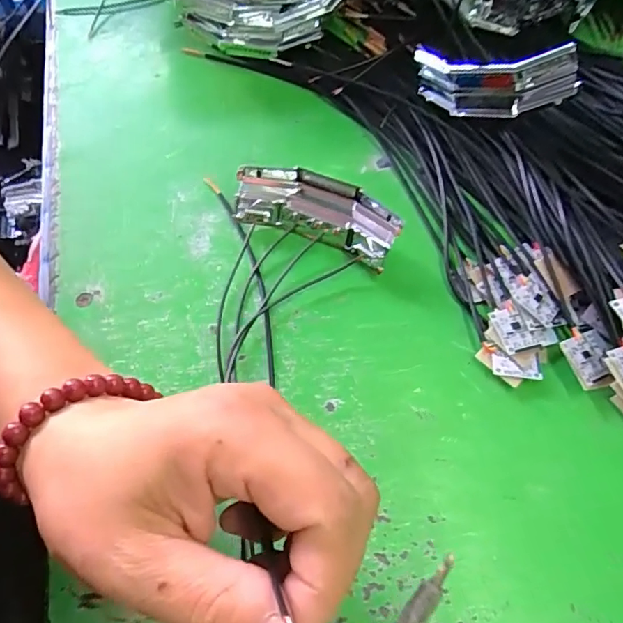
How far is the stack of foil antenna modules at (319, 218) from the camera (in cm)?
30.4
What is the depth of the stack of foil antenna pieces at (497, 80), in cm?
31.3
